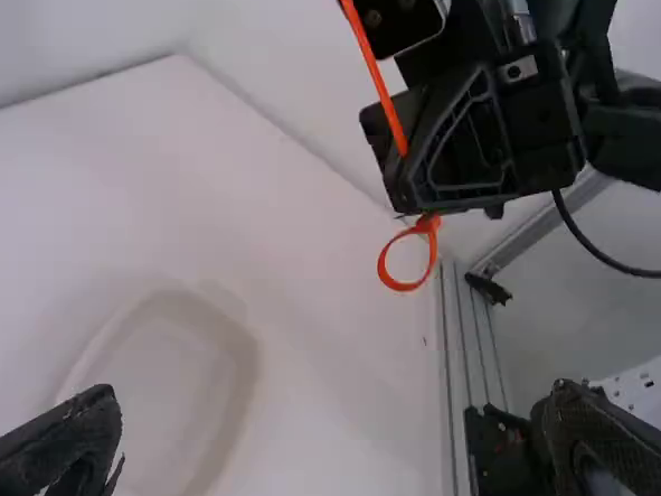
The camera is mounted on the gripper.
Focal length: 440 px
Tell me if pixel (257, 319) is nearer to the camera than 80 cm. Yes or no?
yes

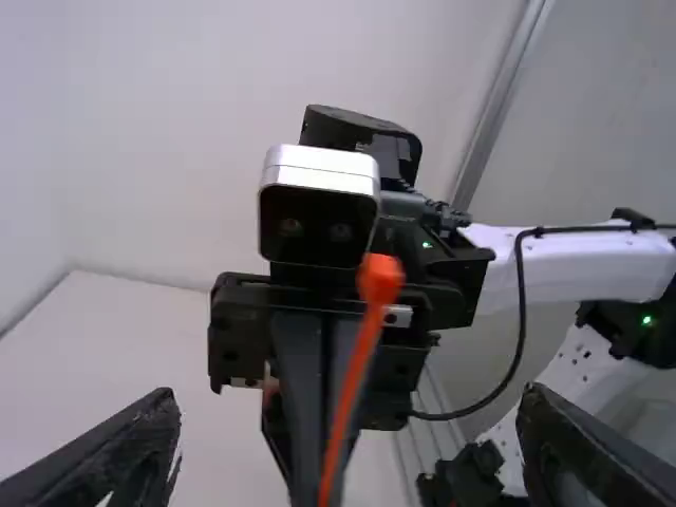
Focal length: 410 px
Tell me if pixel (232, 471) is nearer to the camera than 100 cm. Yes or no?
yes

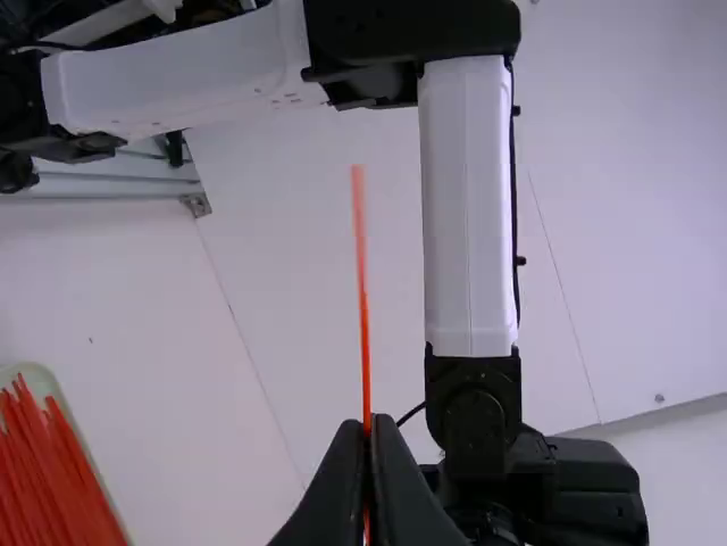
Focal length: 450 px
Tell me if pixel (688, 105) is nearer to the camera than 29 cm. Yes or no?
no

